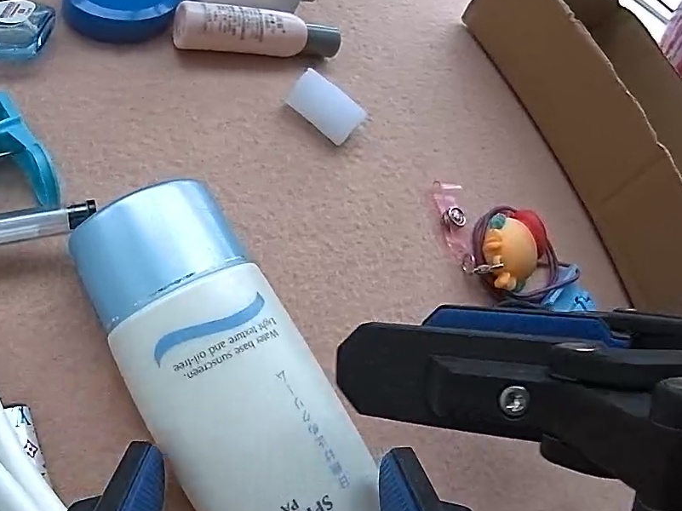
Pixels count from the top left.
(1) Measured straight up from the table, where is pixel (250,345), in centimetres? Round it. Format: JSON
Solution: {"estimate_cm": 3}
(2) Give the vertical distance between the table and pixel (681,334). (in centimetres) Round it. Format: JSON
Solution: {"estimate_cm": 8}
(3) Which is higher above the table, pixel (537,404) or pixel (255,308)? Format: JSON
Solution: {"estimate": "pixel (537,404)"}
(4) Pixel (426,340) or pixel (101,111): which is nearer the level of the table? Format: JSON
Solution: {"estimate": "pixel (101,111)"}
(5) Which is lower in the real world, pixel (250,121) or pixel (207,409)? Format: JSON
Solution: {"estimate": "pixel (250,121)"}
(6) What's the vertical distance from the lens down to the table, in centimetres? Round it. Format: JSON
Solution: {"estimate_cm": 14}
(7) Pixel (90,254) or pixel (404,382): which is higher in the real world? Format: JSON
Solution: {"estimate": "pixel (404,382)"}
